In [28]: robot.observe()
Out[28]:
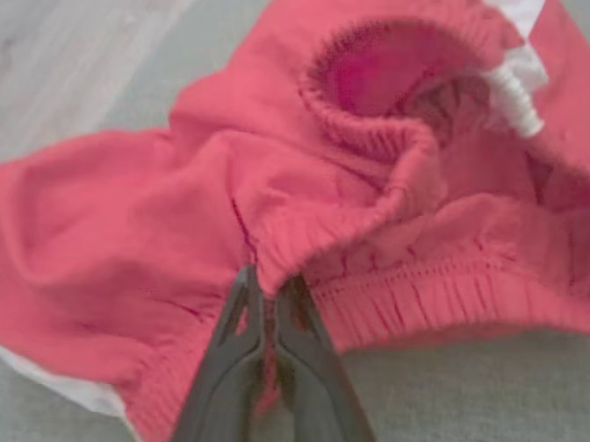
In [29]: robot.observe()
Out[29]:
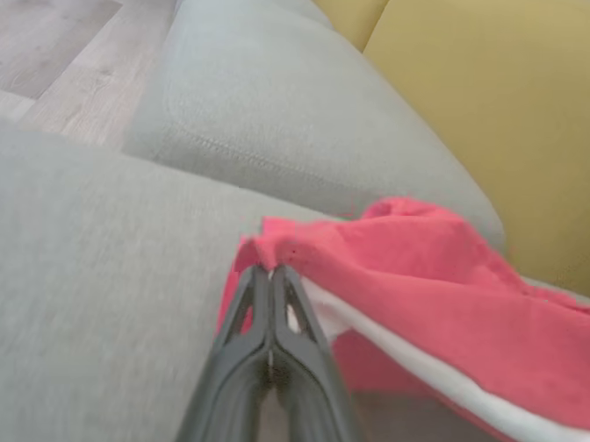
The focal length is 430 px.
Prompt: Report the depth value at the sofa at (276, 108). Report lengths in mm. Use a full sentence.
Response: The sofa at (276, 108) appears at a camera distance of 575 mm.

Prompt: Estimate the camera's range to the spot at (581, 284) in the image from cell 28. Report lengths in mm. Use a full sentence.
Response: Relative to the camera, the spot at (581, 284) in the image from cell 28 sits at a depth of 125 mm.

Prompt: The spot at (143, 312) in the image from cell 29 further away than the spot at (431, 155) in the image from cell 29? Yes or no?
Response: No

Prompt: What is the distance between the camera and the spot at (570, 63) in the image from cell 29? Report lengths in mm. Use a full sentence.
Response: The spot at (570, 63) in the image from cell 29 sits 716 mm from the camera.

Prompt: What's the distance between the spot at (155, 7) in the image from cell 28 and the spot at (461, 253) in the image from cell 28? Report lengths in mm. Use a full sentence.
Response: The actual distance between the spot at (155, 7) in the image from cell 28 and the spot at (461, 253) in the image from cell 28 is close to 916 mm.

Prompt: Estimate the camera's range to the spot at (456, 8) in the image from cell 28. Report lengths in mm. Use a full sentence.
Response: The spot at (456, 8) in the image from cell 28 appears at a camera distance of 134 mm.

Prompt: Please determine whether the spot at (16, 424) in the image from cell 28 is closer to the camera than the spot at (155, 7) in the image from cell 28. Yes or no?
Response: Yes

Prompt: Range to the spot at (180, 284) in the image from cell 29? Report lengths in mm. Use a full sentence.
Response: The spot at (180, 284) in the image from cell 29 appears at a camera distance of 228 mm.

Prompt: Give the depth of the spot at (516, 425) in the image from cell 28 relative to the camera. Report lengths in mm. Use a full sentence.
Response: The scene depth at the spot at (516, 425) in the image from cell 28 is 115 mm.

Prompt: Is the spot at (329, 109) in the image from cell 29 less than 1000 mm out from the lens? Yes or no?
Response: Yes

